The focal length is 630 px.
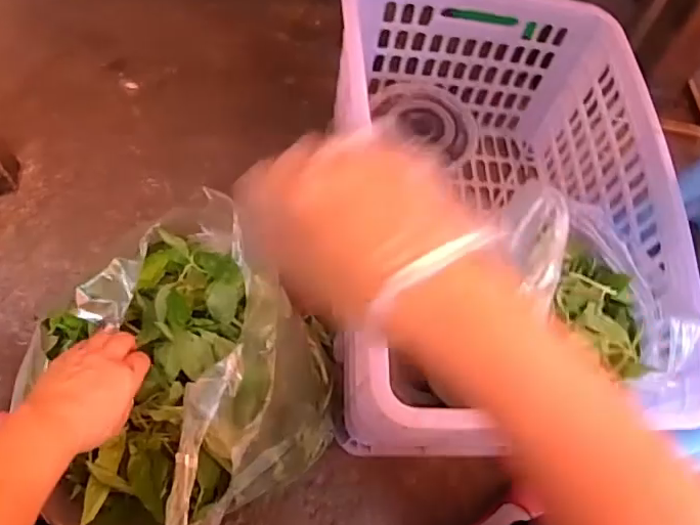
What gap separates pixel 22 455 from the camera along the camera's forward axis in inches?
13.73

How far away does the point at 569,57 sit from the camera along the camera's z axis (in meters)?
0.76

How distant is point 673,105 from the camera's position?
41.15 inches

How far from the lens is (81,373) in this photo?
0.45m

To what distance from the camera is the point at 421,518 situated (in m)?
0.70

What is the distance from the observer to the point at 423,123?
0.75 meters

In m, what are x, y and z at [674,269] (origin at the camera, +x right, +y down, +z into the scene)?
(0.330, -0.007, 0.575)

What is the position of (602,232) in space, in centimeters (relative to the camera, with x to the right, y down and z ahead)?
(25.9, -3.8, 60.6)

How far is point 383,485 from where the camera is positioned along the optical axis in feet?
2.33

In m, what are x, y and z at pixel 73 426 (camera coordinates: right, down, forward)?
(-0.196, 0.116, 0.408)

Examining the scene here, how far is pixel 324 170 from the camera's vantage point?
0.29 metres

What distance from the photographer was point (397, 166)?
0.954 feet
